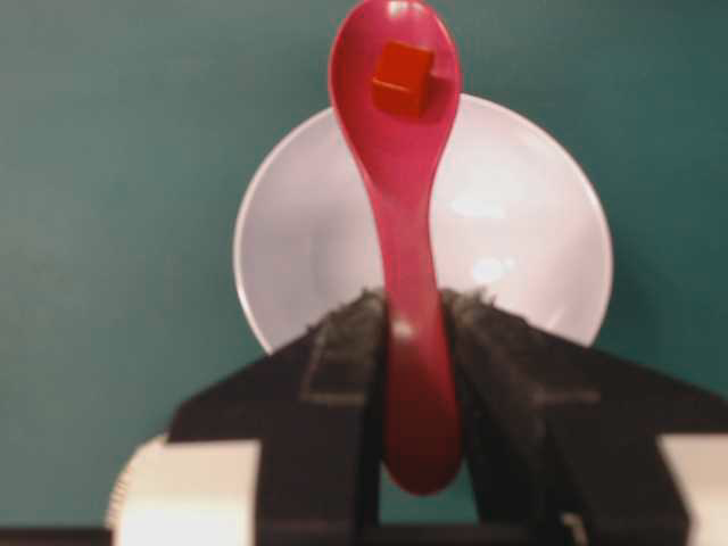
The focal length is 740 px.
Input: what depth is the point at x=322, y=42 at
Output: 42.3 centimeters
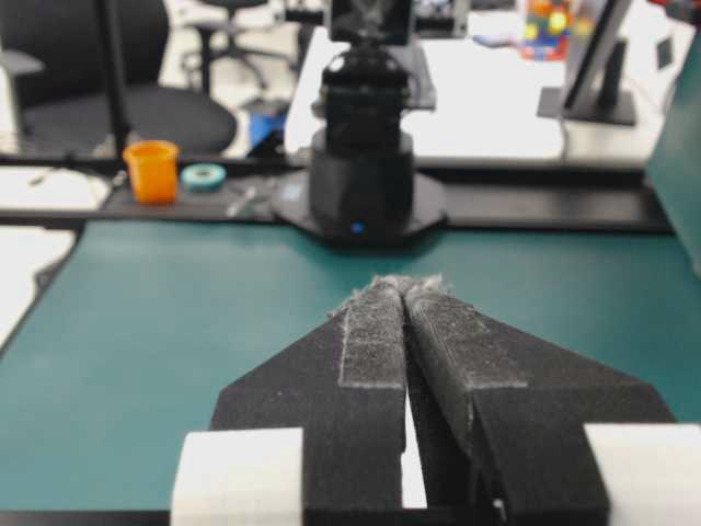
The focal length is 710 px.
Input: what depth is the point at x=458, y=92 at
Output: 130.0 centimeters
